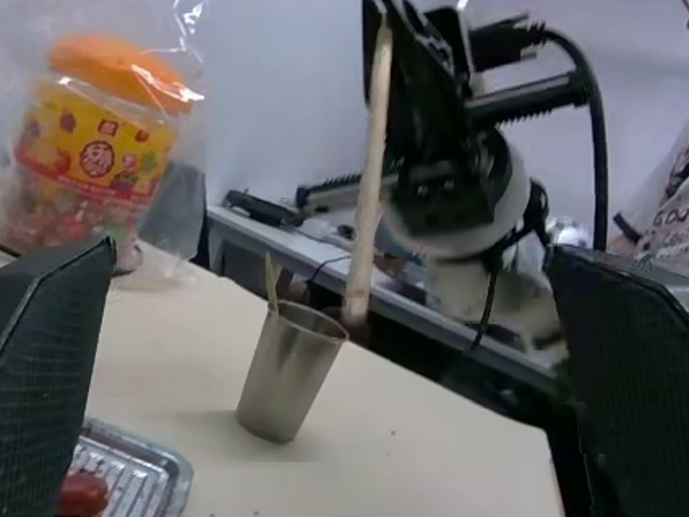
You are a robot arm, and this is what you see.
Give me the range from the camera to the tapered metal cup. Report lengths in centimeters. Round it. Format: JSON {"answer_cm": 43}
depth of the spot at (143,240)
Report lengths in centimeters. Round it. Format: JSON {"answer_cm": 65}
